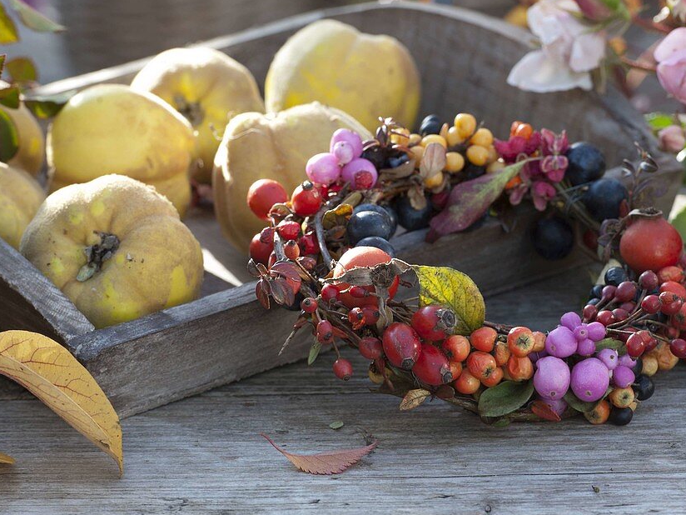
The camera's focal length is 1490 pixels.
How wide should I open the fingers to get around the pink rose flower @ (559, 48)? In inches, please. 2.0in
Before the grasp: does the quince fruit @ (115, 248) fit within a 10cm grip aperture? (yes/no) Yes
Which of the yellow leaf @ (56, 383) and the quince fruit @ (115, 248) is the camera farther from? The quince fruit
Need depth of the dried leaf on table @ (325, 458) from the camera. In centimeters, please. 60.2cm
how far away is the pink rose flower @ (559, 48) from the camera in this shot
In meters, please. 0.812m
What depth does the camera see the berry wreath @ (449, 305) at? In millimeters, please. 605mm
